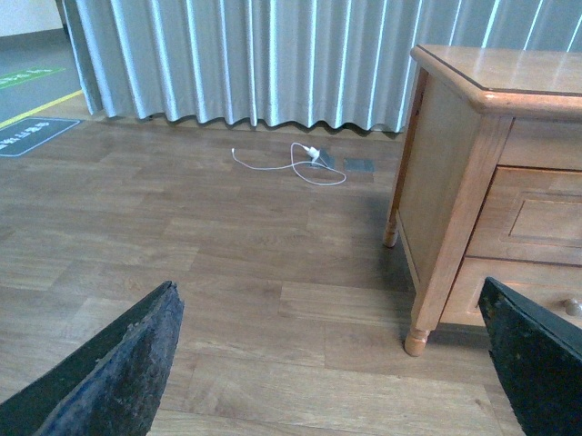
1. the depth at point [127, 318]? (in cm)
approximately 8.0 cm
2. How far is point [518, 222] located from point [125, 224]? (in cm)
approximately 94.9 cm
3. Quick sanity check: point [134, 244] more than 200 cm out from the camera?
nope
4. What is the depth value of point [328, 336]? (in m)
approximately 0.738 m
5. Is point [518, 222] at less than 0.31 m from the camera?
nope
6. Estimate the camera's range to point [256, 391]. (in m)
approximately 0.632 m
